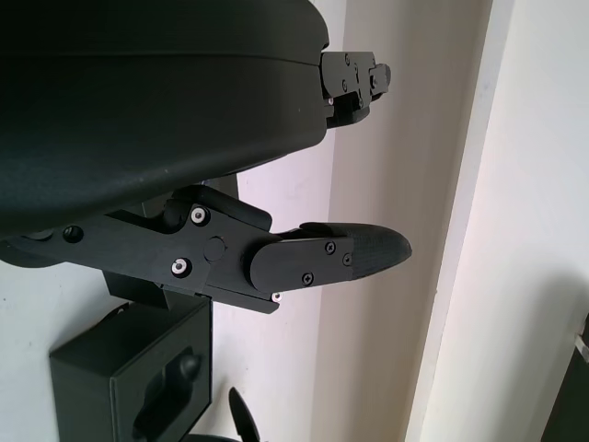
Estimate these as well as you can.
Need depth of the spot at pixel 503,277 from the camera. Tell me briefly.

The camera is 671 mm from the spot at pixel 503,277.

Need depth of the spot at pixel 348,46 from the camera. Tell me briefly.

The camera is 581 mm from the spot at pixel 348,46.

Need depth of the spot at pixel 386,326 from the camera. Tell me briefly.

The camera is 691 mm from the spot at pixel 386,326.

Need depth of the spot at pixel 472,348 from the camera. Tell me briefly.

The camera is 718 mm from the spot at pixel 472,348.

Need depth of the spot at pixel 411,72 from the camera. Tell me briefly.

The camera is 576 mm from the spot at pixel 411,72.

Need depth of the spot at pixel 465,69 from the camera. Tell me briefly.

The camera is 560 mm from the spot at pixel 465,69.

Give the depth of the spot at pixel 522,62 relative to the camera. Tell me briefly.

That's 568 mm.

